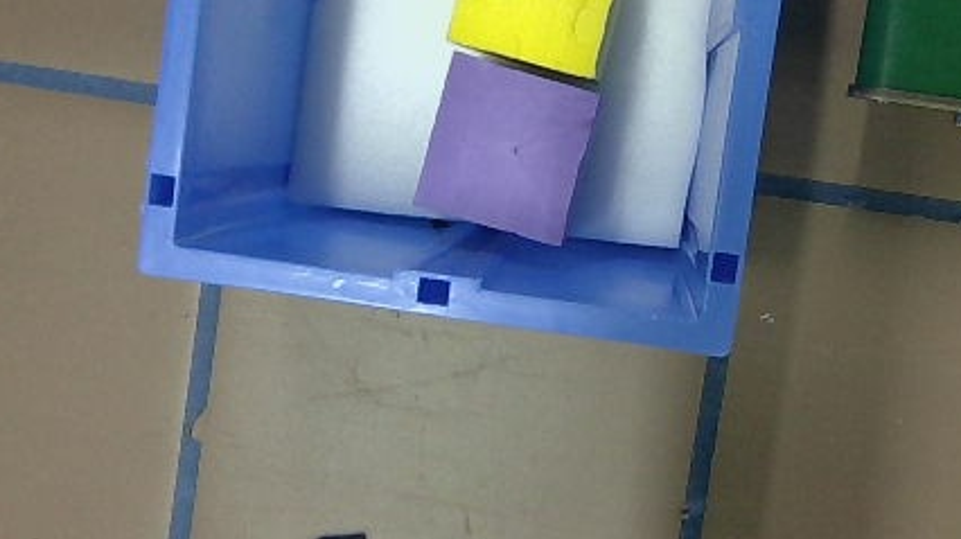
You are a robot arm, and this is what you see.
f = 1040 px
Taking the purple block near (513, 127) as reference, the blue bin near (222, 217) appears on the left side in the photo.
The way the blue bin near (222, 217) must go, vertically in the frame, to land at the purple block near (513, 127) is up.
